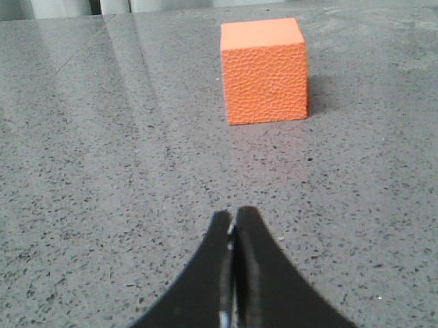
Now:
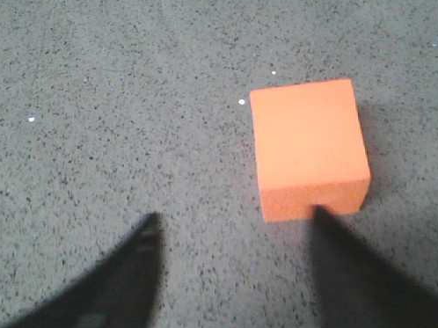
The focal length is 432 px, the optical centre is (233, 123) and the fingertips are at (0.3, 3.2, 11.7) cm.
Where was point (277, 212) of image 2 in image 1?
[237, 102]
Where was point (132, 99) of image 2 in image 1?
[130, 80]
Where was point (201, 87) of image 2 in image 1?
[187, 74]
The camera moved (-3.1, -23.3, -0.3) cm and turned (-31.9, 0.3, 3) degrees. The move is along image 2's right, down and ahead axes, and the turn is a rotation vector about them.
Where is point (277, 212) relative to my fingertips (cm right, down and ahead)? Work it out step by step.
Same point in image 1: (237, 102)
Lens distortion: small
With the camera's turn undone = (237, 102) rotated by (31.9, -0.3, -3) degrees = (227, -176)
Shift in y = -176 - 212 = -388 px
Pixels from centre = -176 - 123 = -299 px
Depth = (focal length · move down - pixels from centre · move ahead) / shift = (432 · (-23.3) - (-299) · (-0.3)) / (-388) = (-10065.6 - 89.7) / (-388) = -10155.3 / (-388) = 26.2 cm
Right of the camera = (x - centre x) · depth / focal length = (277 - 233) · 26.2 / 432 = 2.7 cm
Down from the camera = (y - centre y) · depth / focal length = (212 - 123) · 26.2 / 432 = 5.4 cm
From the fingertips = (right, down, depth) - fingertips = (2.7, 5.4, 26.2) - (0.3, 3.2, 11.7) = (2.4, 2.2, 14.5) cm
Would closing now pinch that exact spot? no
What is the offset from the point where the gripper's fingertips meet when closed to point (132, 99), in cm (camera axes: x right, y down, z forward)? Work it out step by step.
Same point in image 1: (130, 80)
Lens distortion: small
With the camera's turn undone = (130, 80) rotated by (31.9, -0.3, -3) degrees = (91, -202)
Shift in y = -202 - 99 = -301 px
Pixels from centre = -202 - 123 = -325 px
Depth = (focal length · move down - pixels from centre · move ahead) / shift = (432 · (-23.3) - (-325) · (-0.3)) / (-301) = (-10065.6 - 97.5) / (-301) = -10163.1 / (-301) = 33.8 cm
Right of the camera = (x - centre x) · depth / focal length = (132 - 233) · 33.8 / 432 = -7.9 cm
Down from the camera = (y - centre y) · depth / focal length = (99 - 123) · 33.8 / 432 = -1.9 cm
From the fingertips = (right, down, depth) - fingertips = (-7.9, -1.9, 33.8) - (0.3, 3.2, 11.7) = (-8.2, -5.1, 22.1) cm
Would closing now pinch that exact spot? no
